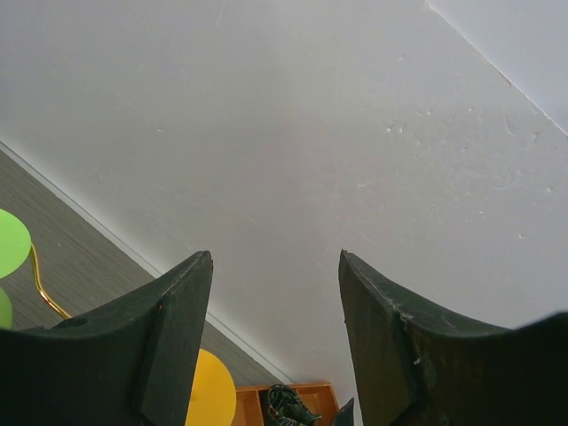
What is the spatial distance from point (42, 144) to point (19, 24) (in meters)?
0.190

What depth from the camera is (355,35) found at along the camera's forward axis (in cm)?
40.5

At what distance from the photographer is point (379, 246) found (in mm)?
506

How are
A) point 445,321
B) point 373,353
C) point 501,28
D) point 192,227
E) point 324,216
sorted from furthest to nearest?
point 192,227 > point 324,216 > point 501,28 > point 373,353 > point 445,321

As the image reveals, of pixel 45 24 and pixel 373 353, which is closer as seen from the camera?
pixel 373 353

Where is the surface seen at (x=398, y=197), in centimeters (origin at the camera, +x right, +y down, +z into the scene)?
(16.1, -2.6, 46.7)

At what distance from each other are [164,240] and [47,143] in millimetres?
270

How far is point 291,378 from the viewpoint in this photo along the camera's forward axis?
67.2 cm

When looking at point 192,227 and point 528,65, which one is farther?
point 192,227

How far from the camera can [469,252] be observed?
46.8cm

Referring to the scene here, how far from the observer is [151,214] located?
0.613 m

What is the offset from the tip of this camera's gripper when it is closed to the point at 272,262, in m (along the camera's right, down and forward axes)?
(-0.008, 0.057, 0.427)

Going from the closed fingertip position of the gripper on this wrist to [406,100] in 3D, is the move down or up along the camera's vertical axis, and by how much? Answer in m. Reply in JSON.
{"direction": "up", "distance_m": 0.158}

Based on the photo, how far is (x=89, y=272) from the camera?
568 mm

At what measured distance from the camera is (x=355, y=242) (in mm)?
515

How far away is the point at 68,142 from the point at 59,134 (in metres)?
0.022

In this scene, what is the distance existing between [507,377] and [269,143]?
18.32 inches

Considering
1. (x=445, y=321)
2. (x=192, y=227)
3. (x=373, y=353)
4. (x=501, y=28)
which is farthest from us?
(x=192, y=227)

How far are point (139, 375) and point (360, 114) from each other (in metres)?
0.421

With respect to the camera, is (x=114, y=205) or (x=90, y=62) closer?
(x=90, y=62)

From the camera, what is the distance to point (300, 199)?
513 mm

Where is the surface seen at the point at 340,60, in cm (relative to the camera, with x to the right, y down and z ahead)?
(7.4, -19.0, 42.1)

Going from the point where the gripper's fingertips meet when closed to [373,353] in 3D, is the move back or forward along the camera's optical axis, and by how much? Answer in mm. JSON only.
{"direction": "back", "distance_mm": 52}

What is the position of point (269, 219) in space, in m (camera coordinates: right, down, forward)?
(-0.015, 0.004, 0.544)

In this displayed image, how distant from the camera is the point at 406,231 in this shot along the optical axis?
1.587ft

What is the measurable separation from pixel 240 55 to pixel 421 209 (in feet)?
1.025

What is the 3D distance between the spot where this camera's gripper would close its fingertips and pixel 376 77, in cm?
34.6
